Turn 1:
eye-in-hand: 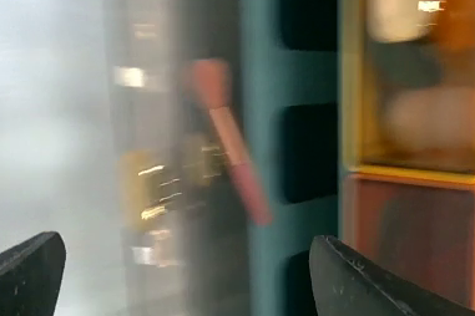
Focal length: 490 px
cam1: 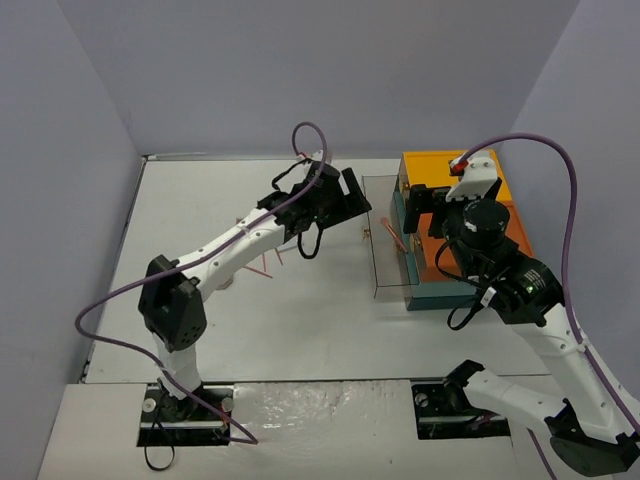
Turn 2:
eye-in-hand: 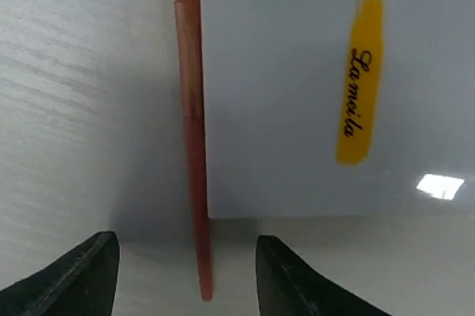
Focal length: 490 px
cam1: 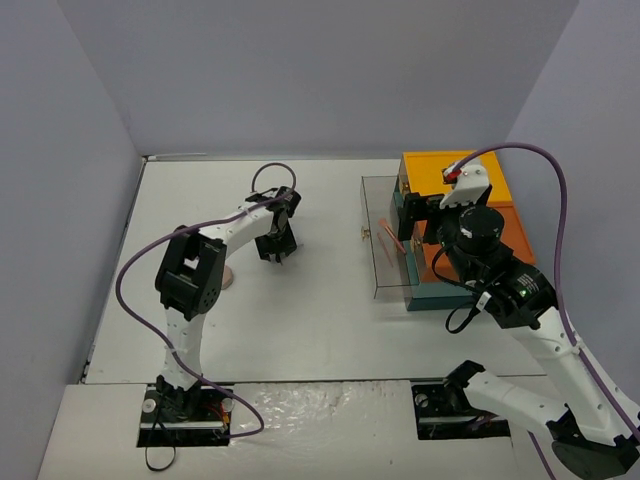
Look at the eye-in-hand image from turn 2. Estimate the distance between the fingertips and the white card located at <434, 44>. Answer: 86 mm
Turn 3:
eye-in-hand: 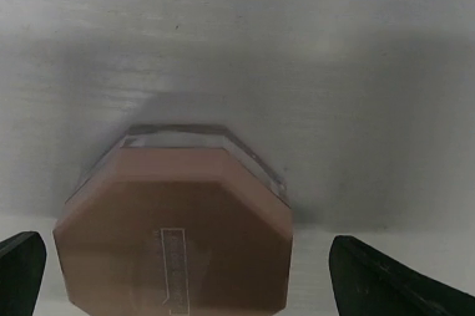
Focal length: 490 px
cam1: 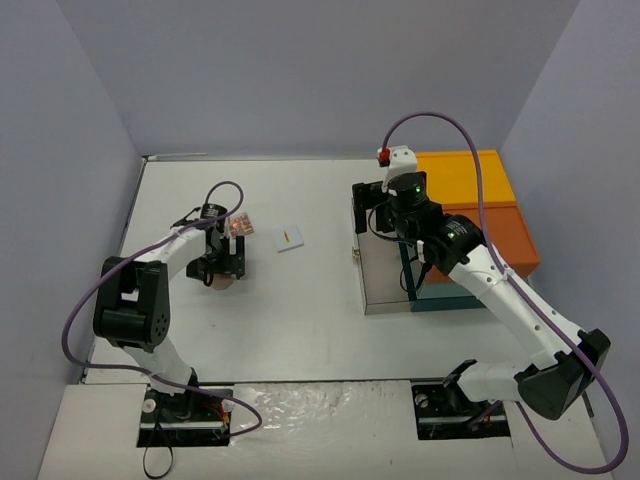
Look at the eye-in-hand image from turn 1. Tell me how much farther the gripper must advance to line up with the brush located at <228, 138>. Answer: 134 mm
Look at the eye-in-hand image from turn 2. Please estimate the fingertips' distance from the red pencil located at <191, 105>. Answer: 45 mm
